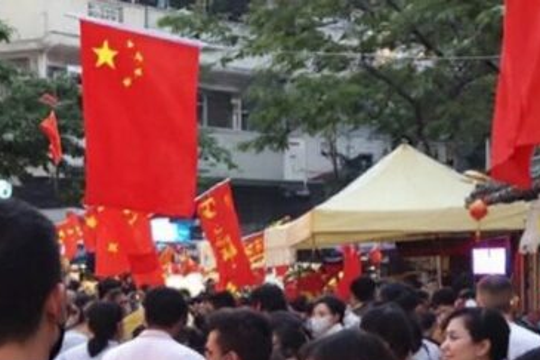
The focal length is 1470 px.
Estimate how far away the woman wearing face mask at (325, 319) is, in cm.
1050.8
